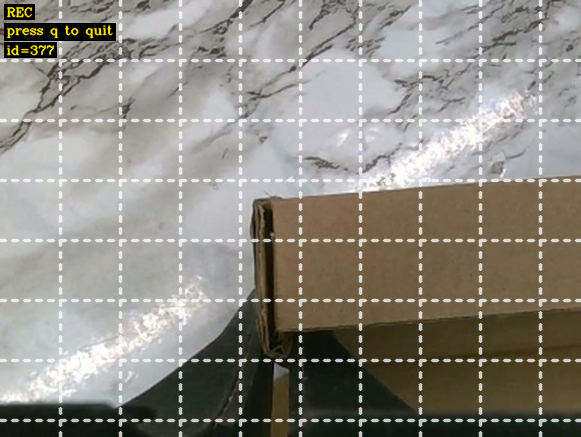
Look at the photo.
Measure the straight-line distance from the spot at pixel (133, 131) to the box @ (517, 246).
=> 12.9cm
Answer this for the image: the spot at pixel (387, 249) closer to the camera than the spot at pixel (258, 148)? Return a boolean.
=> True
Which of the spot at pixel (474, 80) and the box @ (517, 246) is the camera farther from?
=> The spot at pixel (474, 80)
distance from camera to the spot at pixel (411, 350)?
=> 17.3cm
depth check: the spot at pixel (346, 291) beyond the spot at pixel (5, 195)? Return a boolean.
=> False
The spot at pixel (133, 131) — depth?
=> 18.6cm
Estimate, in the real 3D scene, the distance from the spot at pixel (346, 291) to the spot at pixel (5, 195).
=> 12.9cm
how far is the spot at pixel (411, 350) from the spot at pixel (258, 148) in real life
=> 7.8cm
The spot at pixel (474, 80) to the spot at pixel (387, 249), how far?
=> 11.9cm
